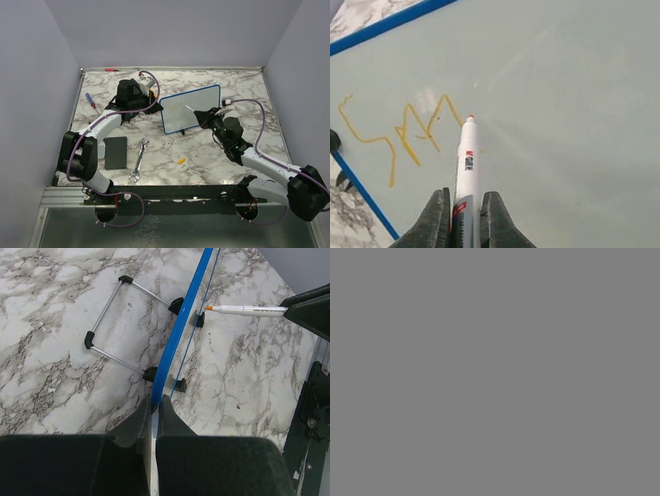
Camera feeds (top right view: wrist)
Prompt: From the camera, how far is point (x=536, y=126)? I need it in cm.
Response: Somewhere near 22.8 cm.

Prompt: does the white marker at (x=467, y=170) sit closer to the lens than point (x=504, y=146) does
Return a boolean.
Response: True

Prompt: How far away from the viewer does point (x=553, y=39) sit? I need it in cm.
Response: It's roughly 20.1 cm from the lens.

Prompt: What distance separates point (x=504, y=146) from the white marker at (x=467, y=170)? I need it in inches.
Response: Around 3.0 in, point to point.

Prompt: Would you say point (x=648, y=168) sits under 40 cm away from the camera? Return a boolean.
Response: True

